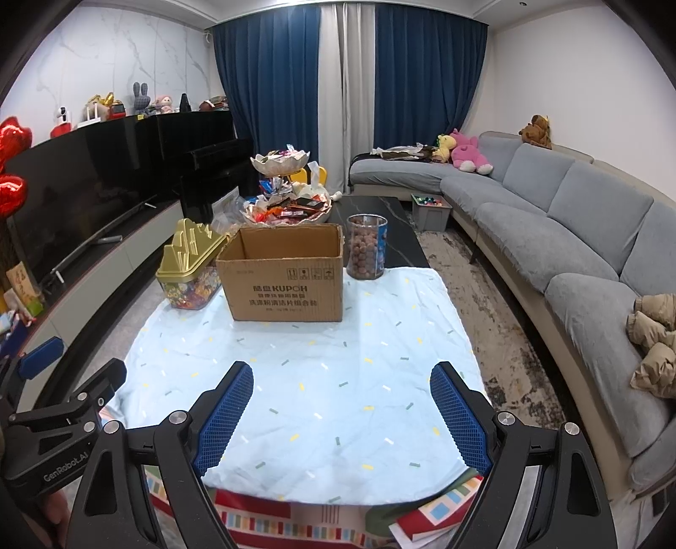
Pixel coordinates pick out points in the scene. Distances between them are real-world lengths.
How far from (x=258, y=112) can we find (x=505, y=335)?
293.1cm

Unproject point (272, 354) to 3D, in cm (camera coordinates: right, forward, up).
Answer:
(-12.7, 45.5, -11.7)

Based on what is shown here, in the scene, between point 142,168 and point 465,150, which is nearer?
point 142,168

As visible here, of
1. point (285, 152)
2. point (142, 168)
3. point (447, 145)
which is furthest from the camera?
point (447, 145)

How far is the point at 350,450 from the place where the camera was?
12.20 inches

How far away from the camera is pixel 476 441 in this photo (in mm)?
68

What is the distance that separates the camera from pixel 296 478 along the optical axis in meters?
0.274

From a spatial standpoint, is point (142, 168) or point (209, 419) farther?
point (142, 168)

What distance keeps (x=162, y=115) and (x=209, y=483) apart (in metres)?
2.202

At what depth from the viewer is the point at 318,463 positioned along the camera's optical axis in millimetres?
295

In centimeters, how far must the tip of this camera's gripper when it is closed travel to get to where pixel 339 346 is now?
34.8

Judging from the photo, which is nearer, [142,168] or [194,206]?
[142,168]

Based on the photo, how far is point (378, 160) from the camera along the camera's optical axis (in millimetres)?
2033

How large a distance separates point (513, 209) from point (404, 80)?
1975mm

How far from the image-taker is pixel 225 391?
0.285 ft

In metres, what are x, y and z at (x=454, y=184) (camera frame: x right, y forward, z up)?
(0.794, 1.615, 0.749)

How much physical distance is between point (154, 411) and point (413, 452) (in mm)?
429

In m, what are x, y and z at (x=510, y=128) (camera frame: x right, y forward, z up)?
(1.713, 1.857, 1.653)

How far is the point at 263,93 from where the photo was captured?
6.807ft

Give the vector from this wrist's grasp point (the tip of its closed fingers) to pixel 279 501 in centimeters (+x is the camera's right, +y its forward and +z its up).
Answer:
(-8.1, 11.7, -23.3)

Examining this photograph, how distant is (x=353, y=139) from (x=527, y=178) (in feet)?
5.873

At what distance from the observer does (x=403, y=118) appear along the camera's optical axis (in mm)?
2275

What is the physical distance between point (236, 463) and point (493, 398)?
2.782 ft

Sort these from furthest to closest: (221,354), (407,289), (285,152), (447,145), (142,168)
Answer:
(447,145) > (142,168) > (285,152) > (407,289) > (221,354)

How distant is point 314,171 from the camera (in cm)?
95.4

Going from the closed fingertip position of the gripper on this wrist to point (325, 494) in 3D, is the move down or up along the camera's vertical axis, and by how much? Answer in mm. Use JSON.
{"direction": "down", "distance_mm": 223}

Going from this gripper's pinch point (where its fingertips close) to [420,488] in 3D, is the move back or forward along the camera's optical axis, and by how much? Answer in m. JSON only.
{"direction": "forward", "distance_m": 0.126}
